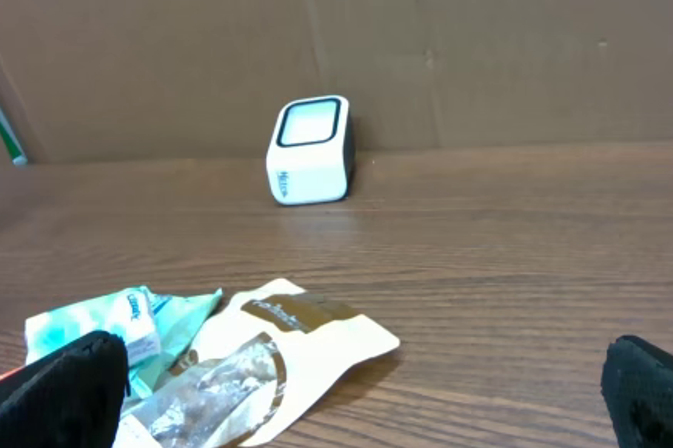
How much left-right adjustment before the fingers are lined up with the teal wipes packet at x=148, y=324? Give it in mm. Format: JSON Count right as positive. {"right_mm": -147}
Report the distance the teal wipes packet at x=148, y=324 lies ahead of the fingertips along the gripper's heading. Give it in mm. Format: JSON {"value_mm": 186}
